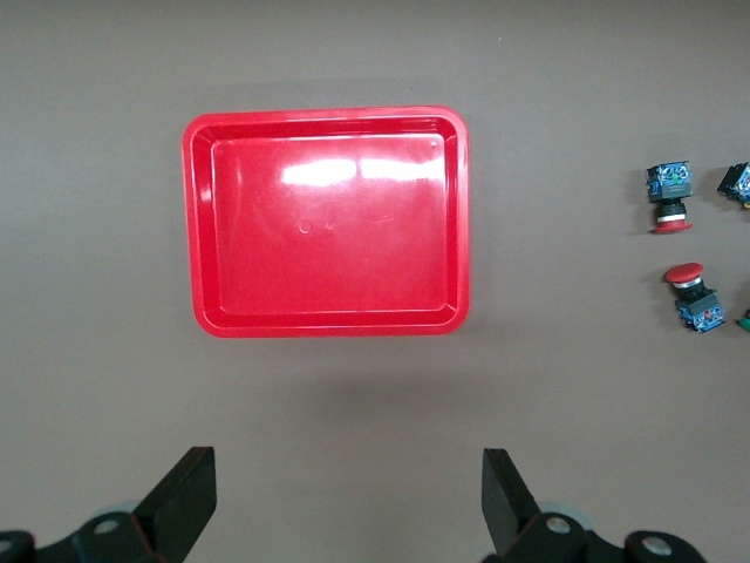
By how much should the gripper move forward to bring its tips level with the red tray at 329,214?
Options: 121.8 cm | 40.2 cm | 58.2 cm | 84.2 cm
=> 40.2 cm
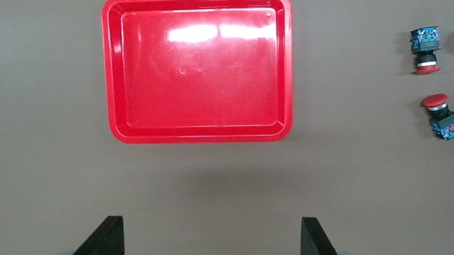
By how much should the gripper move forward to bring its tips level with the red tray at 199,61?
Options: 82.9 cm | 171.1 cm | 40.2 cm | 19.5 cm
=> 40.2 cm
